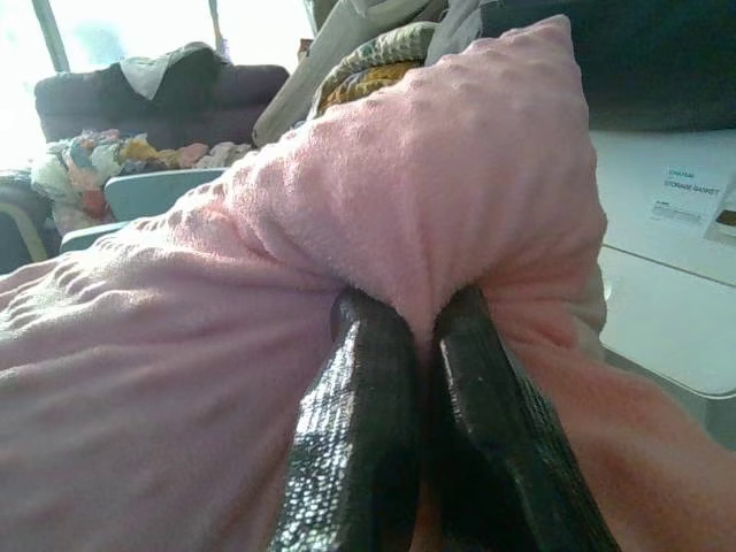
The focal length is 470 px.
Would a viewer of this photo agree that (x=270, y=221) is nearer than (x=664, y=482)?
No

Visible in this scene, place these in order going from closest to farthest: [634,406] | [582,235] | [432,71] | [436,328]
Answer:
[436,328] → [634,406] → [582,235] → [432,71]

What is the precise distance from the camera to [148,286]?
0.391ft

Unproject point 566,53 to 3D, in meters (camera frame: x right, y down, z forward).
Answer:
(0.072, -0.079, 0.173)

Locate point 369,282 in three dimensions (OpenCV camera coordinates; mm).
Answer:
(0, 3, 83)

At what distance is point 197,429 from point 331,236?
46 mm

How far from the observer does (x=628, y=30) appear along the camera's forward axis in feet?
0.89

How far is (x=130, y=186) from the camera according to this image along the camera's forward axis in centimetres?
117.7

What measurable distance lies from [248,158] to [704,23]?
28.1 centimetres

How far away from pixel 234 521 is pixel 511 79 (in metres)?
0.14

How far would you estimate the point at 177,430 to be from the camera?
9.1 cm

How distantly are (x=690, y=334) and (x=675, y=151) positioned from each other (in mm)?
144

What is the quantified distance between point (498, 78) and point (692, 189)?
29.9 centimetres

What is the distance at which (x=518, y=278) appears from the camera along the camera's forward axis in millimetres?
109

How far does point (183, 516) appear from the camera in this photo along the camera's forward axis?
0.08m

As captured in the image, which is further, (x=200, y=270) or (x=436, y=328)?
(x=200, y=270)

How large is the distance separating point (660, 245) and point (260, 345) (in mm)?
378

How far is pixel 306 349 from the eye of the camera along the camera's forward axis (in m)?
0.10

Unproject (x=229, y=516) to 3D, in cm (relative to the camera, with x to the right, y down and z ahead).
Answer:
(-2.6, 4.5, 8.3)

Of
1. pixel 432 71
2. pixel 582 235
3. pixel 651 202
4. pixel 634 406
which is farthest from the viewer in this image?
pixel 651 202

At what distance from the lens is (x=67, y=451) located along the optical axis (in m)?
0.09

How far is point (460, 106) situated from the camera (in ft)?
0.38

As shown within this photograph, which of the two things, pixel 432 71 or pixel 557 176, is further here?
pixel 432 71
